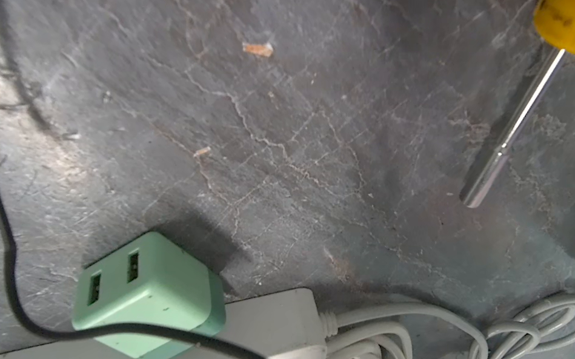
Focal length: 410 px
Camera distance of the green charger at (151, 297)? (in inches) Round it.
It's roughly 6 in from the lens.

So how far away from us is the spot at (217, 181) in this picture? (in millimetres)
Roughly 152 mm from the viewpoint.

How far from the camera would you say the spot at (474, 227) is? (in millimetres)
Maybe 222 mm.

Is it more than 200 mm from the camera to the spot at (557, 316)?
yes

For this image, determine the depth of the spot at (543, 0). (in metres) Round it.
It's roughly 0.13 m from the lens.

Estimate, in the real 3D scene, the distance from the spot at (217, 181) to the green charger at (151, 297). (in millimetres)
Approximately 46 mm.

